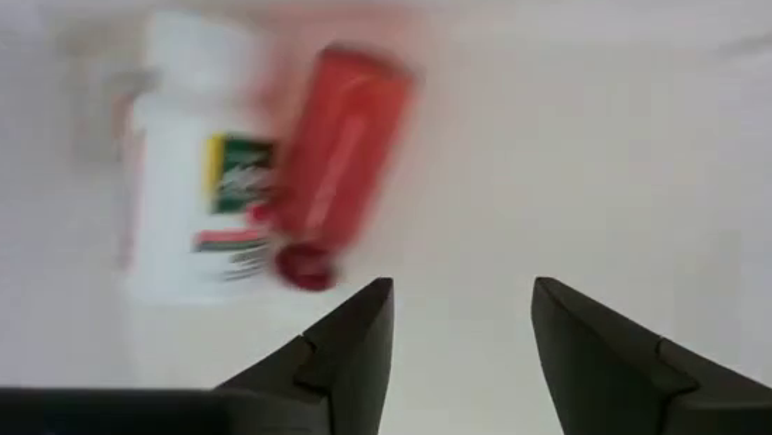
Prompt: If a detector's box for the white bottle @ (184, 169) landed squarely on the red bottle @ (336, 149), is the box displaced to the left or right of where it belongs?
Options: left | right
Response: right

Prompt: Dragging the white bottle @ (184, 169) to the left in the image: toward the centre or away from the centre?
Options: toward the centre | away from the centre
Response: away from the centre

